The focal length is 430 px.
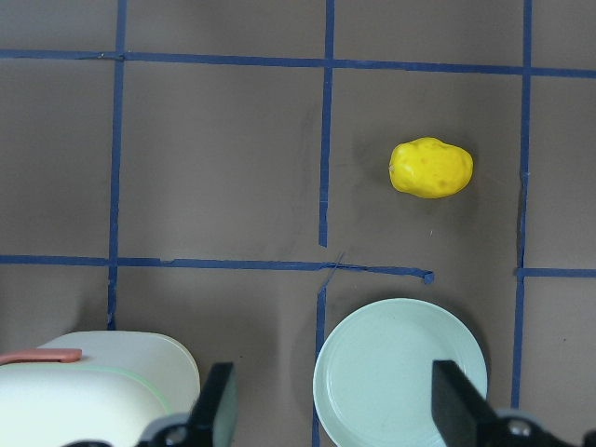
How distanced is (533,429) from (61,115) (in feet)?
1.777

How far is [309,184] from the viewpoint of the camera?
0.506 meters

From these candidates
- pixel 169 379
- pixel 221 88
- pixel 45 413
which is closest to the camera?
pixel 45 413

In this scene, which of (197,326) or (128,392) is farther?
(197,326)

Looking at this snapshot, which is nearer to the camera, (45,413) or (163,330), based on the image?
(45,413)

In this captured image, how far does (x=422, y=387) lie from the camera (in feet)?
1.653

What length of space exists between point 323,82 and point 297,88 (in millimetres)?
31

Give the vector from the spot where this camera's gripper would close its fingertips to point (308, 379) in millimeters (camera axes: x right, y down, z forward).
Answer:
(-1, 126, 350)

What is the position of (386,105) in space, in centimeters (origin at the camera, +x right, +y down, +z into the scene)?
(10.0, -13.8, 50.6)

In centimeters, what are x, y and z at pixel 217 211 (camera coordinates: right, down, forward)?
(-9.6, -1.4, 50.4)

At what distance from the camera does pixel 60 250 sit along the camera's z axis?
0.502 m

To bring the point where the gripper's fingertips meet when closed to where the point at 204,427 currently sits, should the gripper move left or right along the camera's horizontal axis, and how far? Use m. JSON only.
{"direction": "left", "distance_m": 0.036}

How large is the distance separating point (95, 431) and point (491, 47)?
55.6 centimetres

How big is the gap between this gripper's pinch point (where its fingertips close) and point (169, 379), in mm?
281

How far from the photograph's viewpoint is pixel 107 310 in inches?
19.81

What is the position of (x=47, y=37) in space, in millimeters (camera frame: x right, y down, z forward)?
(-291, -214, 495)

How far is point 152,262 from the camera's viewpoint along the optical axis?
0.504 m

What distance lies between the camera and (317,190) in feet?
1.661

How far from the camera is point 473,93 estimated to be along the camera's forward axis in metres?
0.507

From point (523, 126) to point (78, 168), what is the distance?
1.710 ft

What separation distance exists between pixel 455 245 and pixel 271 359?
0.837ft

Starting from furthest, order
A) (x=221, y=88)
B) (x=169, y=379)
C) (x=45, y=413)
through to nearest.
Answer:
(x=221, y=88) → (x=169, y=379) → (x=45, y=413)

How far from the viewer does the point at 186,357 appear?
463 millimetres

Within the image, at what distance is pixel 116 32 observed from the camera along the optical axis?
497 mm

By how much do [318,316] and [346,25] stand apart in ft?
1.117

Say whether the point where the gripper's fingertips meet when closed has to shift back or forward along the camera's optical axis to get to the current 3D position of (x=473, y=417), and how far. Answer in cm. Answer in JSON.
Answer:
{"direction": "back", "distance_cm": 4.4}
